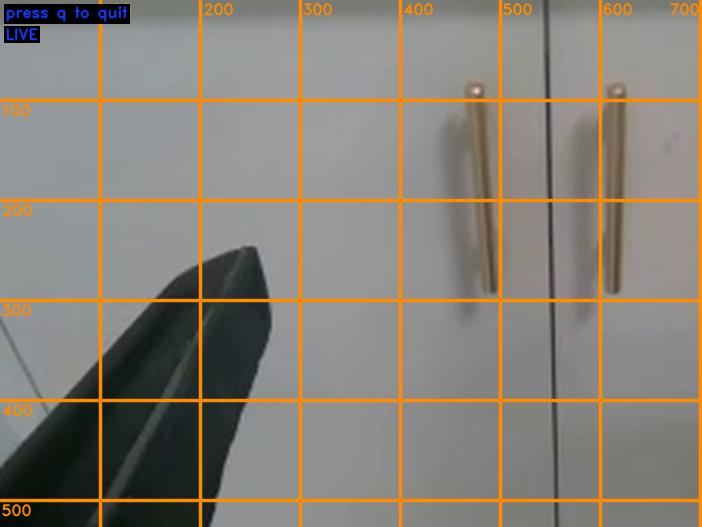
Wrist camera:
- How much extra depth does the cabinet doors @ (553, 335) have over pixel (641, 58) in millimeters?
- The gap is 148 mm.
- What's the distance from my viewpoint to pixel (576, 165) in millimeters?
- About 581 mm from the camera.
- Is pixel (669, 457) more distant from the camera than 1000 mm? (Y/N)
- N
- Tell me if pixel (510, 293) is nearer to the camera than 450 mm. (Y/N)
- N
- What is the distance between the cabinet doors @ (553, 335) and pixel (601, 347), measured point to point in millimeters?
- About 39 mm.
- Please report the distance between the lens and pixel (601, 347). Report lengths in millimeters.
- About 674 mm.
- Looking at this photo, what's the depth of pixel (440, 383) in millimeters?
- I'd estimate 722 mm.
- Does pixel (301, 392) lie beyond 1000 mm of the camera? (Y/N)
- N
